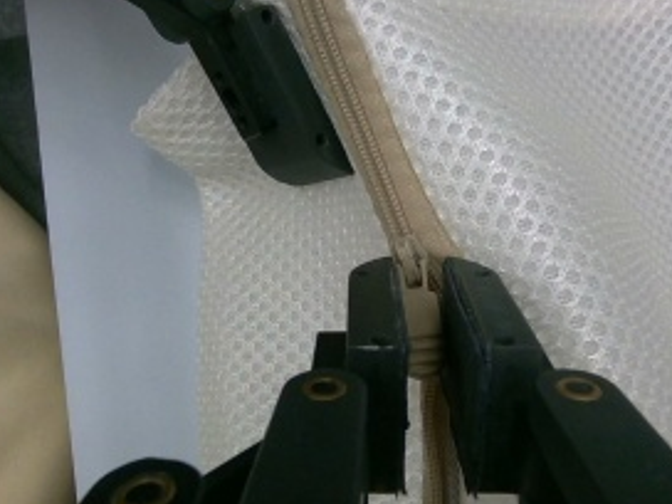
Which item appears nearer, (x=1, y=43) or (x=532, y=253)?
(x=532, y=253)

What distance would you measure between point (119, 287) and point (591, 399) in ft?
0.47

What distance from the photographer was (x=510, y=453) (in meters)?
0.07

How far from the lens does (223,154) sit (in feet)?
0.54

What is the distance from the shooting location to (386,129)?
95mm

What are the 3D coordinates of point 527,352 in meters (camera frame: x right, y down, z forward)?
(0.026, 0.013, 0.070)

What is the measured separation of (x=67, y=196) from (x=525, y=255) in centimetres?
14.2

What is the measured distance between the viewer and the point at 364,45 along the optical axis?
3.69 inches

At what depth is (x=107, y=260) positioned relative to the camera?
0.558 ft

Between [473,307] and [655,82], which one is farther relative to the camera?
[655,82]

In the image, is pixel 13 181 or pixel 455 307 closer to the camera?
pixel 455 307

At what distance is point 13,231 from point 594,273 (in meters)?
0.23

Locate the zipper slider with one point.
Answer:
(413,297)

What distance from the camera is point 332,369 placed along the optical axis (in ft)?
0.23

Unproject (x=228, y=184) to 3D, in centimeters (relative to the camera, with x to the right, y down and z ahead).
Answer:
(-3.3, -2.1, 17.0)

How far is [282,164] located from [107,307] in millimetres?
73

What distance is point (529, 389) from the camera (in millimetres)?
70

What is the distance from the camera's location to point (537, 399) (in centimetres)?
6.5
